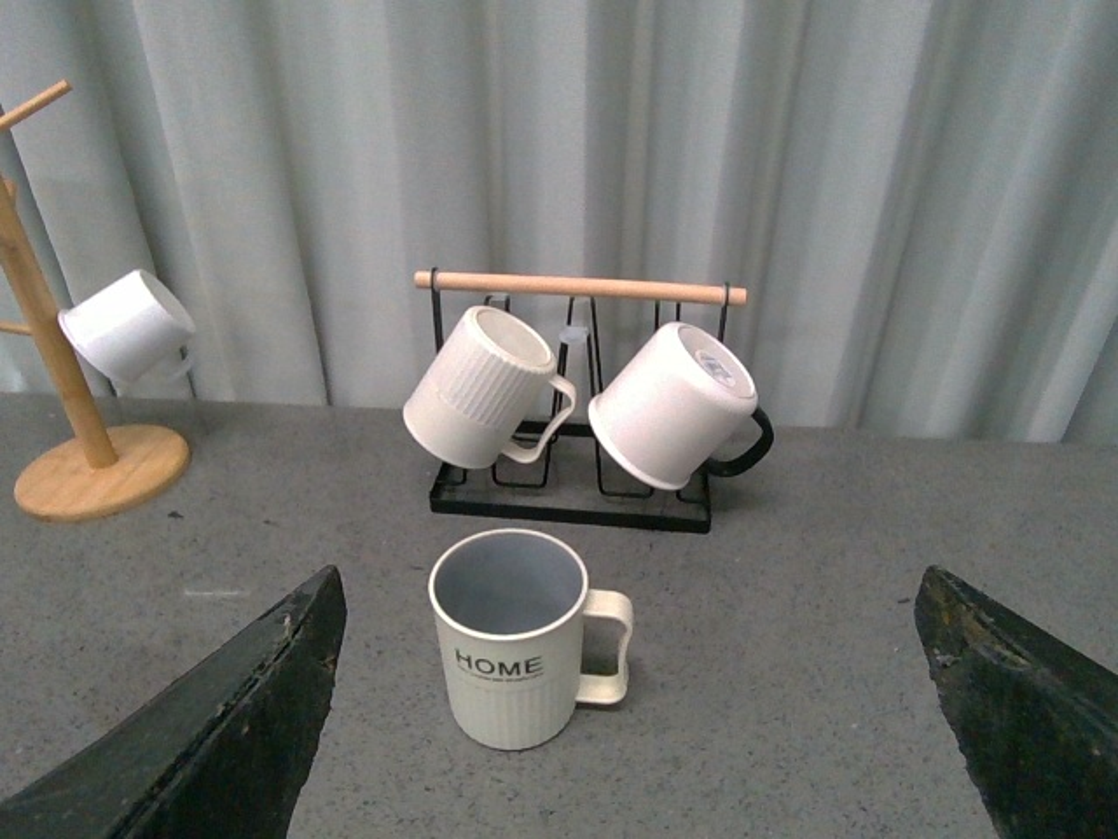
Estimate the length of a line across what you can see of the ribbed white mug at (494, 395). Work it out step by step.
Real size ≈ 11.6 cm
Edge pixels: (448, 464), (537, 334)
Size in the image = sqrt((537 - 448)^2 + (464 - 334)^2) = 158 px
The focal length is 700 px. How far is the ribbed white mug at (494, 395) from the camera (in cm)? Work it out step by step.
Distance from the camera = focal length * real size / size in the image = 700 * 11.6 / 158 = 51.4 cm
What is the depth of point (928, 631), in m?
0.096
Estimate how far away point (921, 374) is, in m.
0.676
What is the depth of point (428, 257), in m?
0.618
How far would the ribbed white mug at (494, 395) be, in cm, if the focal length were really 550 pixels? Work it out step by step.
Distance from the camera = focal length * real size / size in the image = 550 * 11.6 / 158 = 40.4 cm
